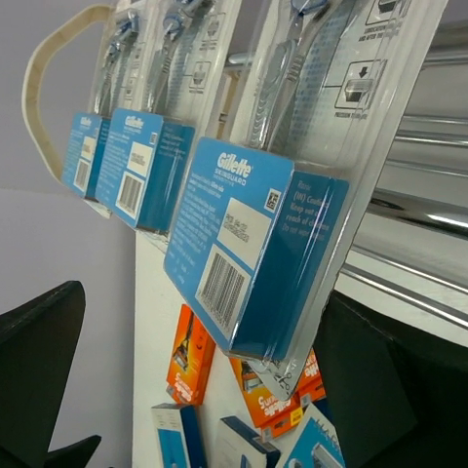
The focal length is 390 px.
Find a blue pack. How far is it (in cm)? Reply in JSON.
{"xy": [145, 155], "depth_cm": 23.8}
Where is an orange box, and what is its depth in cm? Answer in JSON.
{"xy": [193, 345], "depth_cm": 75.7}
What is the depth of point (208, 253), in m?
0.162
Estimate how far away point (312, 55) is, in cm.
15.5
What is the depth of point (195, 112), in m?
0.233
